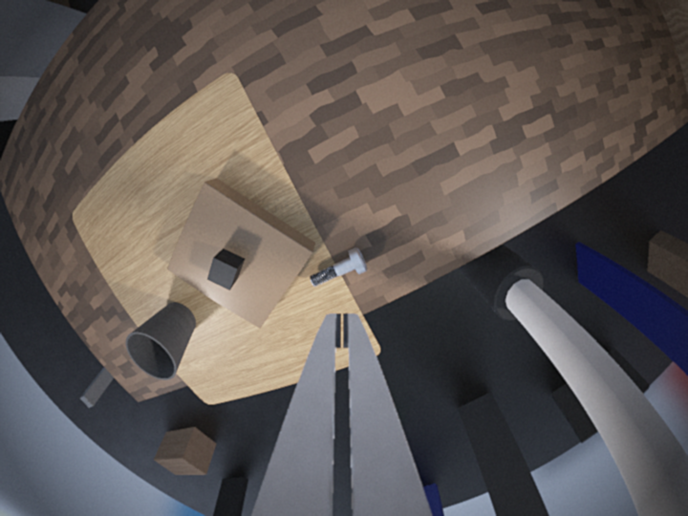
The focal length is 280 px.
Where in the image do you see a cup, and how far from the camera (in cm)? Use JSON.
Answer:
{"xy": [168, 333], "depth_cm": 30.2}

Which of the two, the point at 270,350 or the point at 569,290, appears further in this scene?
the point at 569,290

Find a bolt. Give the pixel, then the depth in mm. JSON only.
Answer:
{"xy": [340, 268], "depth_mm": 325}

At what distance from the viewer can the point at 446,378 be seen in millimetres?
1592

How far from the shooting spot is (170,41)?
0.760ft

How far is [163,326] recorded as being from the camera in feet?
1.001

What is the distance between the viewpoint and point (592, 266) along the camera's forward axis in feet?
3.769

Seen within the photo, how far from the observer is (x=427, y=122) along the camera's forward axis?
0.934 ft

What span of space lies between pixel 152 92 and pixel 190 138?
91mm

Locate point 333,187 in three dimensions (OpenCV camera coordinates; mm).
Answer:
(-12, -79, 313)

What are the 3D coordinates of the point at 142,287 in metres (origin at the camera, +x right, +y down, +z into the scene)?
(-0.308, 0.045, 0.357)

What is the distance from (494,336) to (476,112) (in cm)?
154.6

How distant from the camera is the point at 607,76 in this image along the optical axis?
0.779ft

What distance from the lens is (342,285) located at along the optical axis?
0.359 meters

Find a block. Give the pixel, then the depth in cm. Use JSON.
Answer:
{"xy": [225, 268], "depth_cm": 27.9}

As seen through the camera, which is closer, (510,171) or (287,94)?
(287,94)

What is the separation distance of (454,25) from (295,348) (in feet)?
1.574

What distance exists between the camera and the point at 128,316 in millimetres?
379

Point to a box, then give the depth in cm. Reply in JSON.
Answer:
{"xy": [244, 238], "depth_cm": 29.6}

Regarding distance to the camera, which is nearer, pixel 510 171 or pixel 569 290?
pixel 510 171

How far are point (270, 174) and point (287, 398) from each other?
1.678 meters
